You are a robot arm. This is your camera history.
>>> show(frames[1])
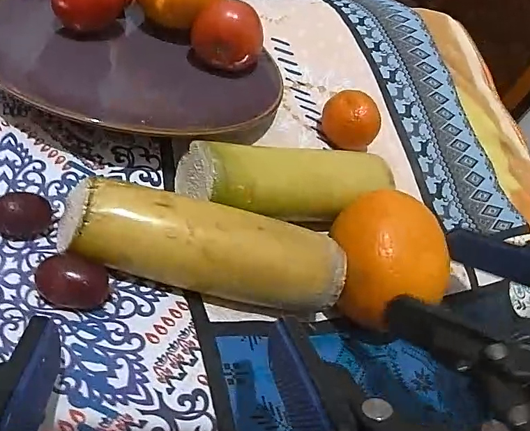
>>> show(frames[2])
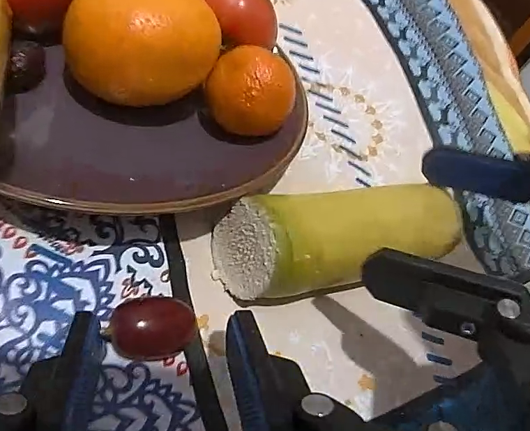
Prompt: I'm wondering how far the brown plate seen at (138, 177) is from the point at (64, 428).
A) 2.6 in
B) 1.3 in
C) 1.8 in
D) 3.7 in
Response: D)

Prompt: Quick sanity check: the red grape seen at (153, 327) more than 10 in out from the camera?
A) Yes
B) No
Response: B)

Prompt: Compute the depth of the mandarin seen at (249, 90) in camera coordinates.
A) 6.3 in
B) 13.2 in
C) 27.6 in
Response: A)

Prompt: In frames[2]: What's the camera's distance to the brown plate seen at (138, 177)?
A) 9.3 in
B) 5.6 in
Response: B)

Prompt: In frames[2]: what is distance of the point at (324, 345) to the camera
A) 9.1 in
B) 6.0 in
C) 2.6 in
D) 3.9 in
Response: B)

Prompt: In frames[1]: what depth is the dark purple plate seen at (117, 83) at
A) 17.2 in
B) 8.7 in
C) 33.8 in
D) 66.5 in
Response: B)

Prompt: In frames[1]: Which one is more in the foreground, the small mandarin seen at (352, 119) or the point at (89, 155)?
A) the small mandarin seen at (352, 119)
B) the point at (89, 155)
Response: B)

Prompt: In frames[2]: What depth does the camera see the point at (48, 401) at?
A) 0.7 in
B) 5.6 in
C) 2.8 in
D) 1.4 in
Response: C)

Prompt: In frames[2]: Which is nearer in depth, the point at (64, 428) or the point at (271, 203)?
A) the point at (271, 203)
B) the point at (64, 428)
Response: B)

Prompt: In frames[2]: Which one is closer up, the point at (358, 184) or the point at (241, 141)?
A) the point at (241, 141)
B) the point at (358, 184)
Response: A)

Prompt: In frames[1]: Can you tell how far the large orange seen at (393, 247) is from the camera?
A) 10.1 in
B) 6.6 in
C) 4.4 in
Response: B)

